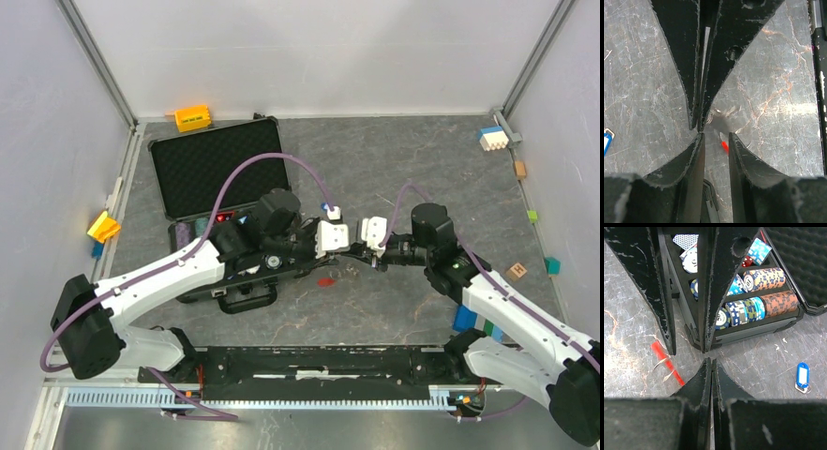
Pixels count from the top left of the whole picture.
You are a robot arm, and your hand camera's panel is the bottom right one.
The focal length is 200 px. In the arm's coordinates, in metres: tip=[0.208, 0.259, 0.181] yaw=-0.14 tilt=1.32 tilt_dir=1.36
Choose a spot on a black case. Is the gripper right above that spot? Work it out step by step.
Black case: pixel (791, 322)
Where the gripper would land: (682, 395)
Error right in the image ~ 0.181 m
Error up in the image ~ 0.127 m
Image right, in the arm's axes = (cos(yaw), sin(yaw)) = (cos(-0.14), sin(-0.14)) = (0.990, -0.140)
Image up, in the arm's axes = (-sin(yaw), cos(yaw)) = (0.140, 0.990)
Move = error right * image right + error up * image up = 0.181 * (0.990, -0.140) + 0.127 * (0.140, 0.990) = (0.197, 0.100) m
New position = tip + move = (0.208, 0.259) + (0.197, 0.100) = (0.405, 0.359) m
Length of the move = sqrt(0.197**2 + 0.100**2) = 0.221 m
Lined up (within 0.02 m)? 0.221 >= 0.02, so no
